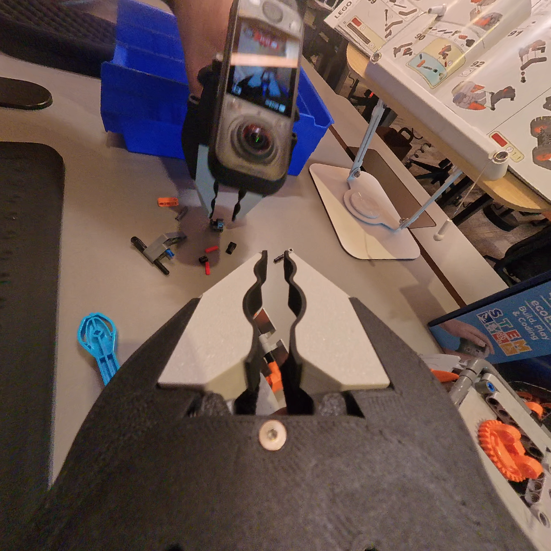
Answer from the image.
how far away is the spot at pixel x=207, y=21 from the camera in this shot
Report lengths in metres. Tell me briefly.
0.172 metres, roughly.

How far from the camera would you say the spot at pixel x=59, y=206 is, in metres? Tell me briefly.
The camera is 0.241 metres from the spot at pixel x=59, y=206.

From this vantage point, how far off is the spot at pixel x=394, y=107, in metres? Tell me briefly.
Estimated at 0.297 metres.

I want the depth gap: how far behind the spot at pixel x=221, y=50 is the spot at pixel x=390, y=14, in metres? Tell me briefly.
The spot at pixel x=390, y=14 is farther by 0.124 metres.

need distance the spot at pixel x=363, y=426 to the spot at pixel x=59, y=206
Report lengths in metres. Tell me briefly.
Just about 0.327 metres.

